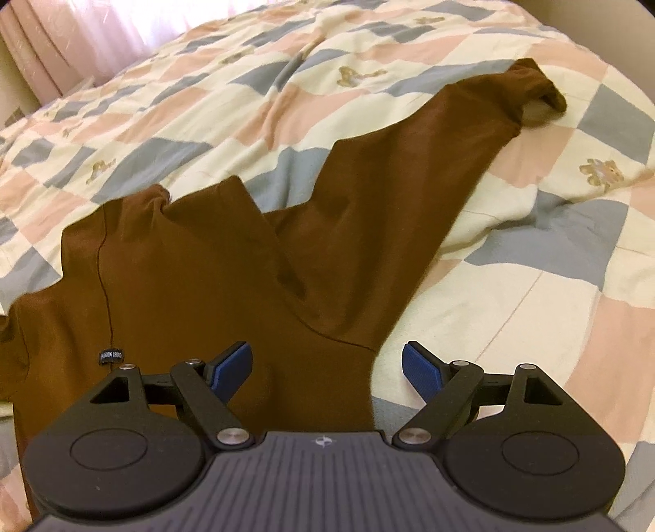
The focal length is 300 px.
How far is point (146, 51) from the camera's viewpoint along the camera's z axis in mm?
1009

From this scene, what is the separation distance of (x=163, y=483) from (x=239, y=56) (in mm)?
675

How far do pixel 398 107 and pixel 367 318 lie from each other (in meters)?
0.26

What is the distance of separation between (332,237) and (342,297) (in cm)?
5.0

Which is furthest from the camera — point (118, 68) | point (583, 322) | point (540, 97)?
point (118, 68)

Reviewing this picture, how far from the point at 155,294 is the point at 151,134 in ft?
0.98

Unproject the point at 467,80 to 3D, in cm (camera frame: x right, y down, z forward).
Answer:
(16.8, -23.7, 28.0)

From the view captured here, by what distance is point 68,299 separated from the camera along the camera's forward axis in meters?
0.26

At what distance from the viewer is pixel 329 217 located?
0.793ft

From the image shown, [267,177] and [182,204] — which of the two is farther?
[267,177]

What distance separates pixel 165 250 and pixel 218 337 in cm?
9.8

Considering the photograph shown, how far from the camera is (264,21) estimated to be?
551mm

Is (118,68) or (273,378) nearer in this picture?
(273,378)

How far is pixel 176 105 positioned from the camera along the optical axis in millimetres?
383

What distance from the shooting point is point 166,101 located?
39.4cm

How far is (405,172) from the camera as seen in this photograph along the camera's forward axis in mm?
246

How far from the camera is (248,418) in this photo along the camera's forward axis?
0.585ft

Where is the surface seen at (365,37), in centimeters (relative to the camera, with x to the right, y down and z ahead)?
(6.8, -43.3, 41.7)

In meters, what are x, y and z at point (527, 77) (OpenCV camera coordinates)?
(0.229, -0.231, 0.235)

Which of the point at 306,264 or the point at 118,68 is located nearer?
the point at 306,264

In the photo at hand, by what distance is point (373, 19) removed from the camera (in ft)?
1.60

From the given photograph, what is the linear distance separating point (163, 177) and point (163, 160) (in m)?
0.04

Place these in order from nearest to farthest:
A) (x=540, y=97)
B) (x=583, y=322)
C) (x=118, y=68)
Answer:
1. (x=583, y=322)
2. (x=540, y=97)
3. (x=118, y=68)
